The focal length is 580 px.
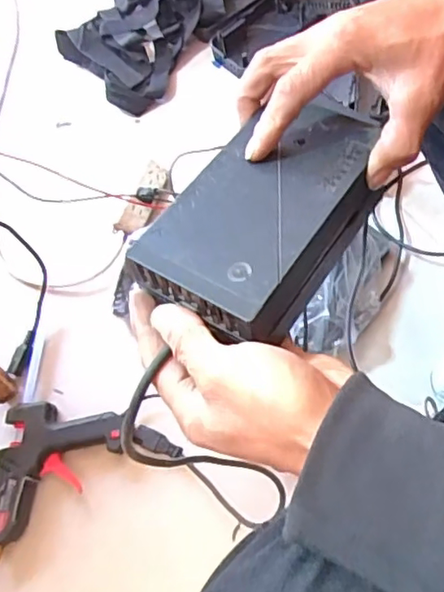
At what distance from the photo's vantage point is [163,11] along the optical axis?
3.184 feet

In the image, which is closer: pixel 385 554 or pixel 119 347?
pixel 385 554

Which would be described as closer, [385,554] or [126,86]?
[385,554]

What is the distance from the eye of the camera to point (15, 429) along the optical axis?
78.9 cm

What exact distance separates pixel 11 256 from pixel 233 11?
54.6 cm

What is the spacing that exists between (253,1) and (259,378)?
0.893m

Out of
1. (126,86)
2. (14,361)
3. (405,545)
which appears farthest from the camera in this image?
(126,86)

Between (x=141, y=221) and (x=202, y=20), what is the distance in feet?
1.244

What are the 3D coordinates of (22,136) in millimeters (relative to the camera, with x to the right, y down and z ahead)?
(-322, -263, 965)

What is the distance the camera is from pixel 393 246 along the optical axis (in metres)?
0.799

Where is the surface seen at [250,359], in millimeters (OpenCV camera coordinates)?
(15, 31, 298)

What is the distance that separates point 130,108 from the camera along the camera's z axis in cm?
93.8

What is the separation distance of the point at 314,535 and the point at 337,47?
0.259 m

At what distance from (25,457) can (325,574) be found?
0.554m

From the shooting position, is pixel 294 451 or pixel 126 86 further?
pixel 126 86

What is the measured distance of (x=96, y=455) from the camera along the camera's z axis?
76.9cm

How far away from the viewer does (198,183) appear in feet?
1.196

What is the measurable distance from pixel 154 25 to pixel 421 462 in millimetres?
918

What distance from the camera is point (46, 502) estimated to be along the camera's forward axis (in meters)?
0.757

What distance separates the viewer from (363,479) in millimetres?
261

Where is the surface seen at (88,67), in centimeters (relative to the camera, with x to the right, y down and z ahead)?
(-22.2, -38.3, 96.6)

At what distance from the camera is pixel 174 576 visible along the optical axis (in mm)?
732

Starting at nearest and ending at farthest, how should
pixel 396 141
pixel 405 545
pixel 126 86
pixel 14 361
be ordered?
1. pixel 405 545
2. pixel 396 141
3. pixel 14 361
4. pixel 126 86
